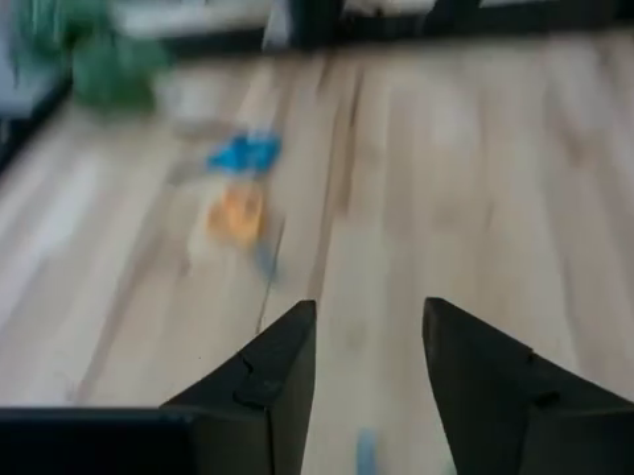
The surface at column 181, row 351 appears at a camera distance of 328 mm.
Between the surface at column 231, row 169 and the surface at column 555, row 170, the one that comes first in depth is the surface at column 555, row 170.
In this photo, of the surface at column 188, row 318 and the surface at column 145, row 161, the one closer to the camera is the surface at column 188, row 318.
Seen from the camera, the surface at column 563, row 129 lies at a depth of 400 mm.
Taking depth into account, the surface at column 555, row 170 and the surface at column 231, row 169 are 308 mm apart.
